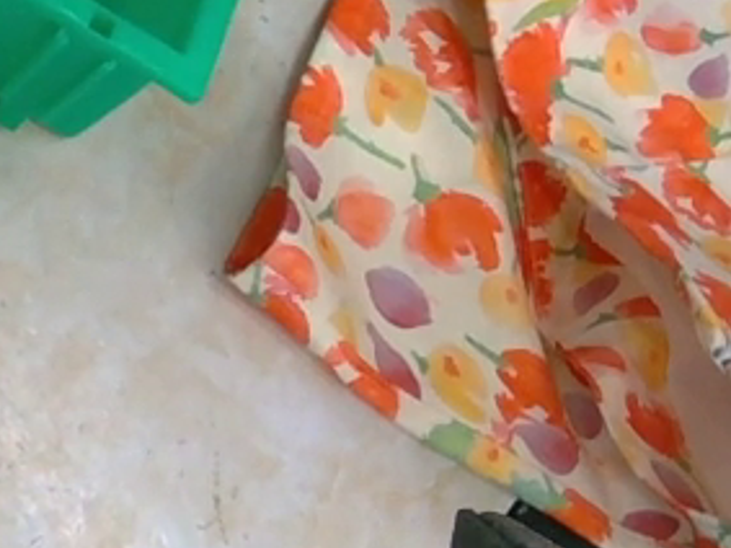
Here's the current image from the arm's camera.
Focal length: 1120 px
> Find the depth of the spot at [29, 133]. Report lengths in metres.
~0.367 metres
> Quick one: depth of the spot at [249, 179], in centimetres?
~42.1 centimetres
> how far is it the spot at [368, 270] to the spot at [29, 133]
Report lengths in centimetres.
~14.3 centimetres
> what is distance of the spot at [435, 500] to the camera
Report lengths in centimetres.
~44.9 centimetres
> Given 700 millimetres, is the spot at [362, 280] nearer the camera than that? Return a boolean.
true
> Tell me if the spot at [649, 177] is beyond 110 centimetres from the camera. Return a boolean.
false
